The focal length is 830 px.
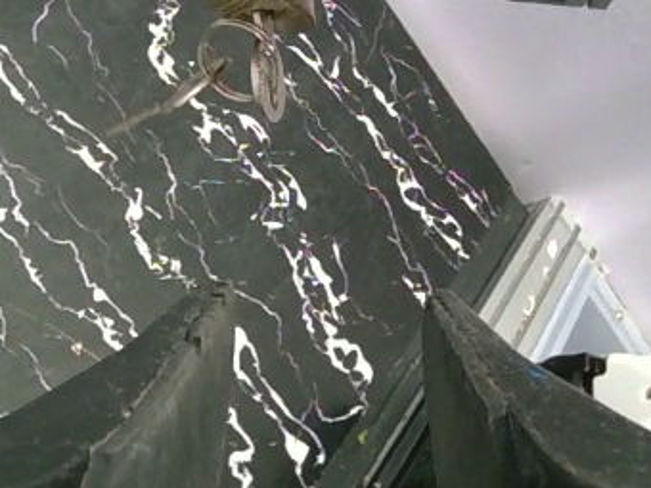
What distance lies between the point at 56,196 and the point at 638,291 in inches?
22.52

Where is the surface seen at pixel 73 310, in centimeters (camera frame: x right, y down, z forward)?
(-13.4, 3.5, 44.5)

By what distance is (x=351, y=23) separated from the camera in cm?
66.6

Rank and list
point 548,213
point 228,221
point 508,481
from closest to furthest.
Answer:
point 508,481 < point 228,221 < point 548,213

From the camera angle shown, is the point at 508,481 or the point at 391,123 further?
the point at 391,123

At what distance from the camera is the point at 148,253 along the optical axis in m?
0.48

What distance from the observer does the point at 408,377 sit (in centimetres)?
59.6

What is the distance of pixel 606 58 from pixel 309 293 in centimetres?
32.4

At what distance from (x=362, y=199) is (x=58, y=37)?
24.5 cm

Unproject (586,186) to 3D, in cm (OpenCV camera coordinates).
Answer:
(24.0, -5.3, 75.6)

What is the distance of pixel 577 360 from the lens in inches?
20.05

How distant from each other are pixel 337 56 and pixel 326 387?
0.26 m

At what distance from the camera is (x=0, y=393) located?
16.09 inches

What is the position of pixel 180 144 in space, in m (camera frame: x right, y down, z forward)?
(-0.091, -0.063, 0.521)

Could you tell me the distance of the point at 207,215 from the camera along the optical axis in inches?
20.47

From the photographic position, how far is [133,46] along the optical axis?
51.7 cm

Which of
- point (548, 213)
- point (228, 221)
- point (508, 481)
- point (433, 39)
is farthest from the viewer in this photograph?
point (548, 213)

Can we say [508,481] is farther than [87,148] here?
No

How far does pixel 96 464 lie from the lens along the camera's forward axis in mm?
72

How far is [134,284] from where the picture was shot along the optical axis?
1.555 ft

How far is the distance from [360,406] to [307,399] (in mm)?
46

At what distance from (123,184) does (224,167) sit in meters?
0.08

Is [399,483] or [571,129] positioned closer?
[399,483]
